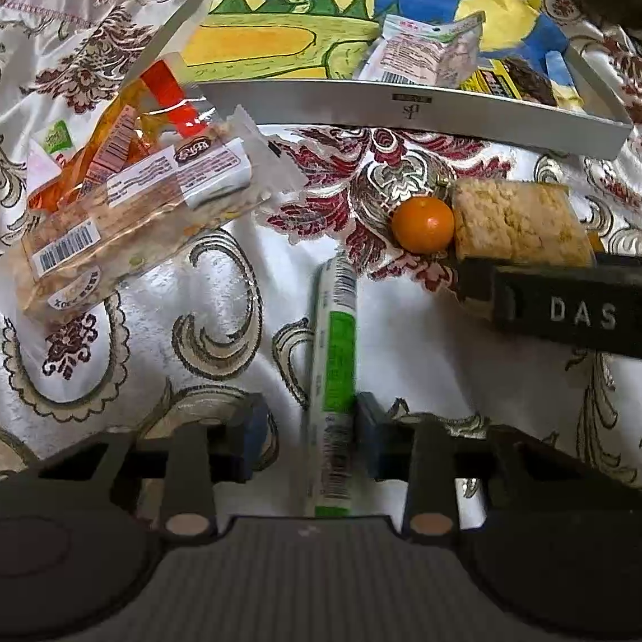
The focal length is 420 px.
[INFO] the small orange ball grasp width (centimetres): 3
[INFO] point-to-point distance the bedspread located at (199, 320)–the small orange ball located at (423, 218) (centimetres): 12
